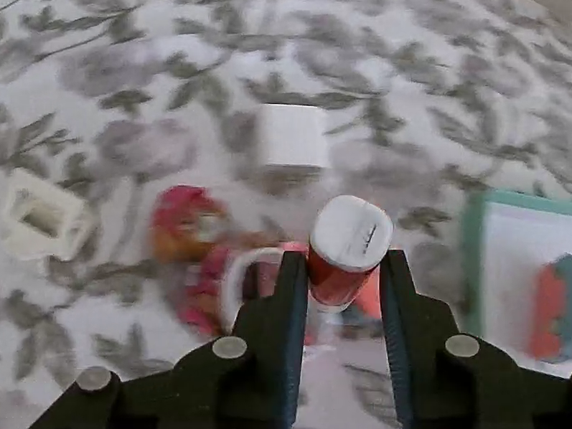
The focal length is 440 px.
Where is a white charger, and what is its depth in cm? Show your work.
Position in the image: (293, 143)
Endpoints: (256, 138), (327, 138)
Size in the image = 327 - 256 = 71 px
Actual size ≈ 4.2 cm
Distance from the camera = focal length · actual size / size in the image = 440 · 4.2 / 71 = 26.0 cm
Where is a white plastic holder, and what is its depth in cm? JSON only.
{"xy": [42, 217], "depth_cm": 21.1}
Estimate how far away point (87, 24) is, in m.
0.295
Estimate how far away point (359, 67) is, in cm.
33.3
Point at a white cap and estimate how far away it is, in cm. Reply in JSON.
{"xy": [349, 255], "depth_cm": 10.7}
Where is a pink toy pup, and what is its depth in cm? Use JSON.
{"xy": [185, 224], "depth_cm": 21.2}
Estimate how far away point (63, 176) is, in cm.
23.4
